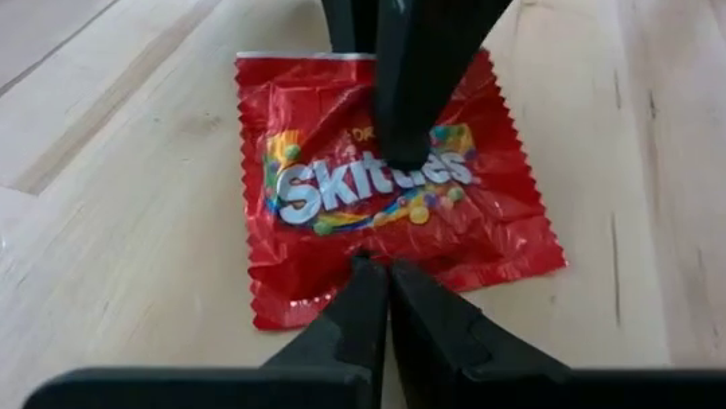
Estimate the distance from the camera to the spot at 582,302. Answer in cm.
11.5 cm
From the camera's point of view, which is nearer: the spot at 430,18 or the spot at 701,124?
the spot at 430,18
Please estimate how far the spot at 530,57 lies from the spot at 311,148. Answer in cm.
11.7 cm
